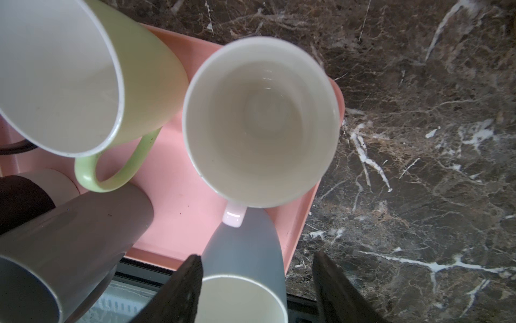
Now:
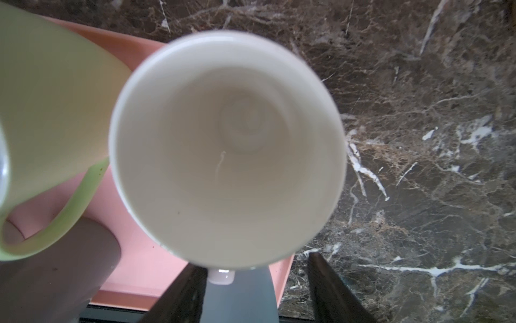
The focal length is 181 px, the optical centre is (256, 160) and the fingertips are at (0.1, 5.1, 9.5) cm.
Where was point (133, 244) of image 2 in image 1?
[164, 210]
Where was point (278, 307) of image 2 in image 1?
[285, 277]
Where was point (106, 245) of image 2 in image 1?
[144, 207]
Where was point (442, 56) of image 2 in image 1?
[446, 62]
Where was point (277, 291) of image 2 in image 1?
[285, 261]
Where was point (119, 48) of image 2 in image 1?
[174, 44]
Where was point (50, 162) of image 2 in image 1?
[138, 119]
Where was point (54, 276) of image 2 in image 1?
[108, 221]
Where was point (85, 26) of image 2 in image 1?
[151, 27]
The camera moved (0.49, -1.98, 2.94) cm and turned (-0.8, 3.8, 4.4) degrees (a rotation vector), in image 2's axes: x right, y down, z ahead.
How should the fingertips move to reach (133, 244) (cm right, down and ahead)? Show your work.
Match in image 1: (164, 210)
Lens distortion: small
Corrected for the turn = (164, 210) rotated by (0.8, -3.8, -4.4) degrees = (153, 217)
Parallax in y = 217 - 244 = -27 px
Pixels from centre = 217 - 160 = 57 px
Depth = (focal length · move down - pixels from centre · move ahead) / parallax = (181 · (-1.98) - 57 · 2.94) / (-27) = (-358.38 - 167.58) / (-27) = -525.96 / (-27) = 19.5 cm
Right of the camera ≈ -13.3 cm
Down from the camera ≈ 8.4 cm
Offset = (right, down, depth) - fingertips = (-13.3, 8.4, 19.5) - (0.1, 5.1, 9.5) = (-13.4, 3.3, 10.0) cm
Is that point where the fingertips would close? no
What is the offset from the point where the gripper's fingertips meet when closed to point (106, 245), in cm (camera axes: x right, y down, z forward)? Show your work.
Match in image 1: (144, 207)
Lens distortion: small
Corrected for the turn = (144, 207) rotated by (0.8, -3.8, -4.4) degrees = (131, 216)
Parallax in y = 216 - 245 = -29 px
Pixels from centre = 216 - 160 = 56 px
Depth = (focal length · move down - pixels from centre · move ahead) / parallax = (181 · (-1.98) - 56 · 2.94) / (-29) = (-358.38 - 164.64) / (-29) = -523.02 / (-29) = 18.0 cm
Right of the camera ≈ -15.0 cm
Down from the camera ≈ 7.9 cm
Offset = (right, down, depth) - fingertips = (-15.0, 7.9, 18.0) - (0.1, 5.1, 9.5) = (-15.1, 2.8, 8.5) cm
Is that point where the fingertips would close? no
